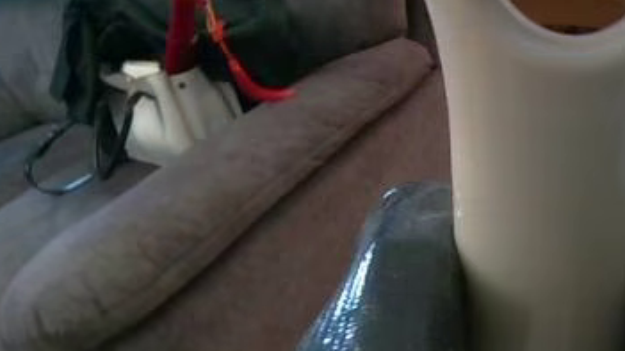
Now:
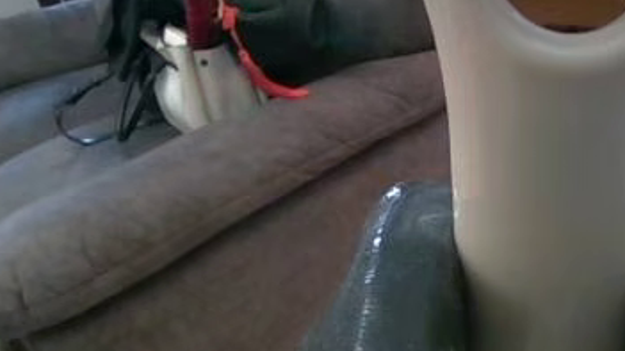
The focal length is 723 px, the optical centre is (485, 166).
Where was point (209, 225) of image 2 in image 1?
[242, 218]
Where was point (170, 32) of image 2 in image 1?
[133, 67]
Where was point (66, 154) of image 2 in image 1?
[43, 205]
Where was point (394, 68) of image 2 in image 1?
[366, 59]
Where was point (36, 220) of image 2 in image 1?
[75, 244]
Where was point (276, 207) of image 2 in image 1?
[296, 194]
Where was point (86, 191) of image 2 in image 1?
[115, 211]
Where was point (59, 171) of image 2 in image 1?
[45, 220]
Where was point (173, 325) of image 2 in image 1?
[225, 317]
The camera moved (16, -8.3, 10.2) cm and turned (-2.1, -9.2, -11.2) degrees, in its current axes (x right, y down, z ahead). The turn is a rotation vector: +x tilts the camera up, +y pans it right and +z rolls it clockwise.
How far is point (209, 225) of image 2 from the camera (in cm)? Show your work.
Match in image 1: (242, 218)
Lens distortion: small
Without the rotation = (242, 218) rotated by (2.1, 9.2, 11.2) degrees = (362, 155)
Shift in x = 362 - 209 = 153 px
Pixels from centre = 362 - 485 = -123 px
Depth = (focal length · move right - pixels from centre · move ahead) / shift = (723 · 16 - (-123) · 10.2) / 153 = (11568 - (-1254.6)) / 153 = 12822.6 / 153 = 83.8 cm
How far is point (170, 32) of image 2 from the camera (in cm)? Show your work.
Match in image 1: (133, 67)
Lens distortion: small
Without the rotation = (133, 67) rotated by (2.1, 9.2, 11.2) degrees = (291, -6)
Shift in x = 291 - 170 = 121 px
Pixels from centre = 291 - 485 = -194 px
Depth = (focal length · move right - pixels from centre · move ahead) / shift = (723 · 16 - (-194) · 10.2) / 121 = (11568 - (-1978.8)) / 121 = 13546.8 / 121 = 112.0 cm
